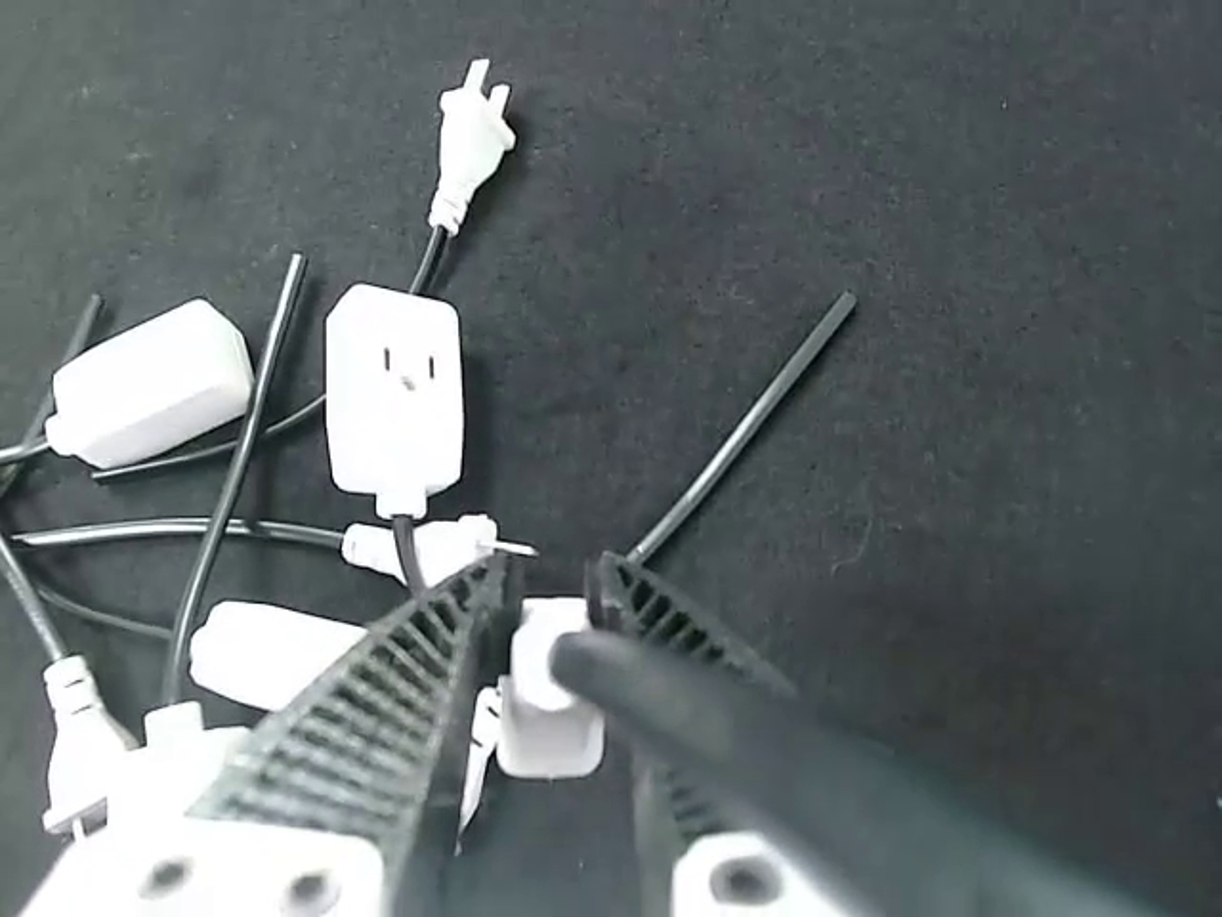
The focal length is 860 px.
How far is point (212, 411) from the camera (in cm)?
23.4
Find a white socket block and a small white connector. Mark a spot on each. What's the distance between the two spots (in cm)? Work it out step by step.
White socket block: at (167, 381), depth ≈ 22.5 cm
Small white connector: at (478, 134), depth ≈ 25.1 cm
Offset in the image plane ≈ 10.6 cm
Depth offset = 25.1 - 22.5 = 2.6 cm
Straight-line distance = √(offset in the image plane² + depth offset²) = √(10.6² + 2.6²) = 10.9 cm
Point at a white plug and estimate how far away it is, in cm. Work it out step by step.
Location: (392, 342)
Edges: (395, 291), (395, 514)
Span in pixels = 514 - 291 = 223 px
Physical span ≈ 5.6 cm
Depth = focal length × physical span / span in pixels = 860 × 5.6 / 223 = 21.6 cm
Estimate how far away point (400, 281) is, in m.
0.246
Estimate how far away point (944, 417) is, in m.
0.205
